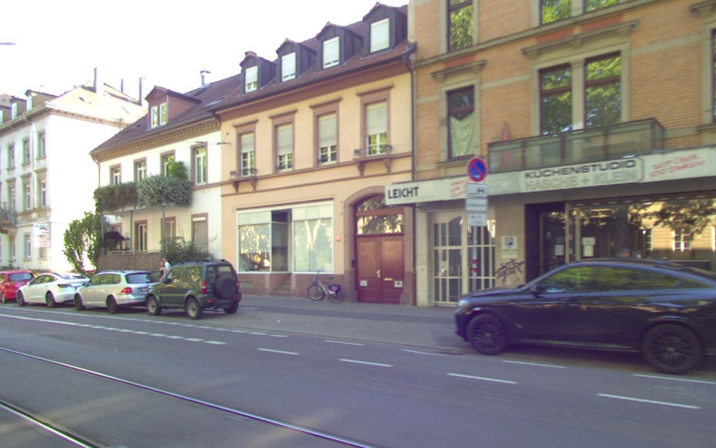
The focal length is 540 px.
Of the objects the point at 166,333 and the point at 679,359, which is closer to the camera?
the point at 679,359

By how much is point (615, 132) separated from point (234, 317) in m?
11.7

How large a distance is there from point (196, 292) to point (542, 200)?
10.5 meters

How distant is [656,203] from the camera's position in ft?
47.8

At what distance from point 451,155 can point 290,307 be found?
7.62m

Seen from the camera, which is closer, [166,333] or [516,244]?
[166,333]

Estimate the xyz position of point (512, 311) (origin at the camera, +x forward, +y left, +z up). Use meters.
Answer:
(9.69, -2.73, -1.51)

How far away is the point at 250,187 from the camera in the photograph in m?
23.6

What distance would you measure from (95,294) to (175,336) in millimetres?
8144

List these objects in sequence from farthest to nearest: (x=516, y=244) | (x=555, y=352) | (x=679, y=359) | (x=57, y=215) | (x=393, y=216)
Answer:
(x=57, y=215) > (x=393, y=216) > (x=516, y=244) > (x=555, y=352) > (x=679, y=359)

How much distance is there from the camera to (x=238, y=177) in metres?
24.2

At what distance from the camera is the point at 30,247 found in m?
38.1

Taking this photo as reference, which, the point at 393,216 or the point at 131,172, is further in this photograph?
the point at 131,172

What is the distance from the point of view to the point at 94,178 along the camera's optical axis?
38.5 meters

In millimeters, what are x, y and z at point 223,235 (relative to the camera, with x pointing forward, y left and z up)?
(24791, 6249, -516)

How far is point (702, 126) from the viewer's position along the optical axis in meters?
13.8

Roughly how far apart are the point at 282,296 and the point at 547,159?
11941mm

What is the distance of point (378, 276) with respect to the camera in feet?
64.8

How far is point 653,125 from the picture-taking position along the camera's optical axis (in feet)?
43.4

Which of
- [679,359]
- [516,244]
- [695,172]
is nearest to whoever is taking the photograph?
[679,359]

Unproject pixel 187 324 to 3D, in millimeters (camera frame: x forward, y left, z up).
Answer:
(15652, 5064, -2888)

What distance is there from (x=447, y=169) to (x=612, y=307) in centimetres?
970

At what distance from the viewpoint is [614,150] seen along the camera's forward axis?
14390mm
